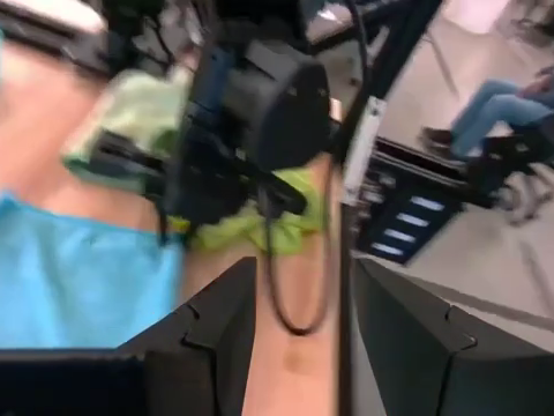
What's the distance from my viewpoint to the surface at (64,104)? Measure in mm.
486 mm.
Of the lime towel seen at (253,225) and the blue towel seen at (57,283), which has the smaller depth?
The blue towel.
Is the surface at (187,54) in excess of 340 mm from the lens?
Yes.
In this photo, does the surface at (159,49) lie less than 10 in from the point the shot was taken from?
No.
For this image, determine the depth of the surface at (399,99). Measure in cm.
298.5 cm.
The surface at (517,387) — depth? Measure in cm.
4.5 cm.
